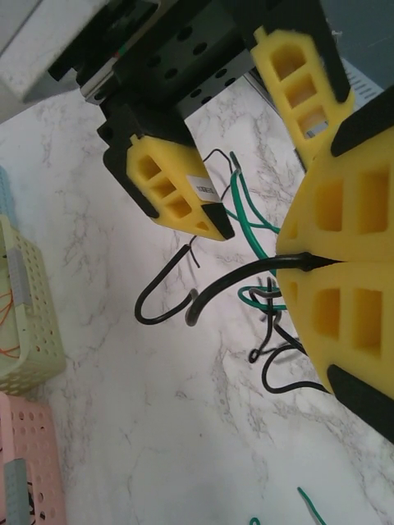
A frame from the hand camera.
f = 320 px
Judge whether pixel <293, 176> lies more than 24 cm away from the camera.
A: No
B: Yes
B
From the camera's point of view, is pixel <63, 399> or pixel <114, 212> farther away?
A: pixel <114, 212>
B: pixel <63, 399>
A
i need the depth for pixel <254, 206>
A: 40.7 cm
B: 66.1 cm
A
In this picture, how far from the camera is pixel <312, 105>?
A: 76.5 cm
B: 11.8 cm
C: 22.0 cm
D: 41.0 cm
B
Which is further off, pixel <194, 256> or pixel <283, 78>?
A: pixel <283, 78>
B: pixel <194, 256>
B
